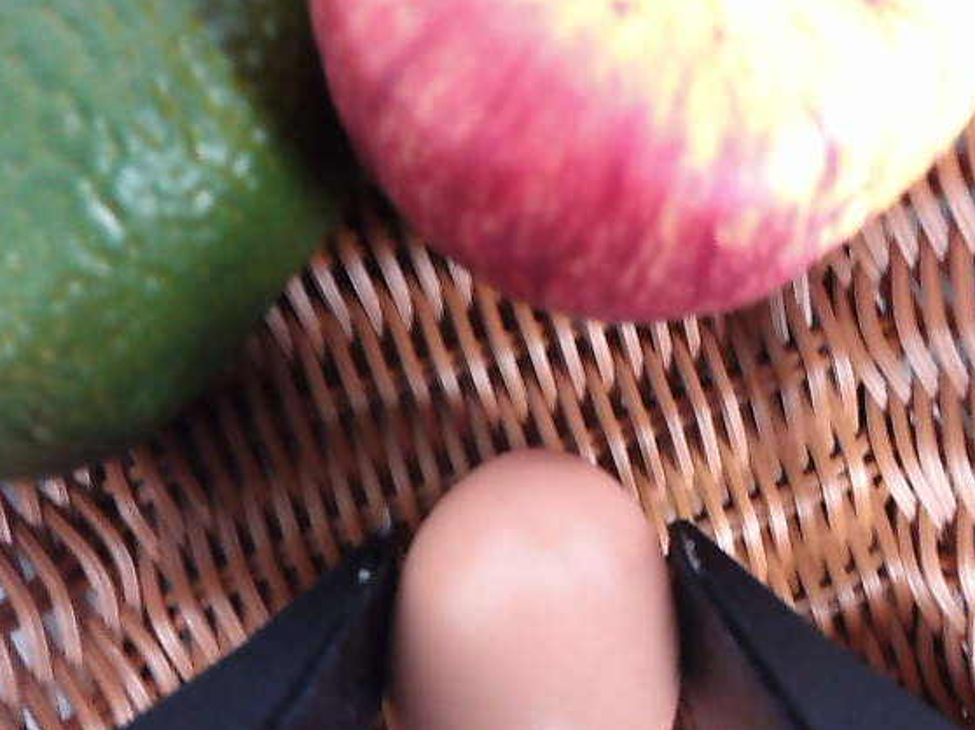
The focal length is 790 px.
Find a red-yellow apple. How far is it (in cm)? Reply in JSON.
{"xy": [635, 130], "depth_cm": 6.0}
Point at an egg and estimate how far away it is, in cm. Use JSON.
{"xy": [535, 645], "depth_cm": 9.3}
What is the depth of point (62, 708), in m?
0.12
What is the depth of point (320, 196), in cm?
10.4
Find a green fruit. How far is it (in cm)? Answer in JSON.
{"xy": [154, 159], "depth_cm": 8.3}
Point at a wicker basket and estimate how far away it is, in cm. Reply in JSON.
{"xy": [864, 430], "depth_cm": 13.8}
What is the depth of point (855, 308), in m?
0.13
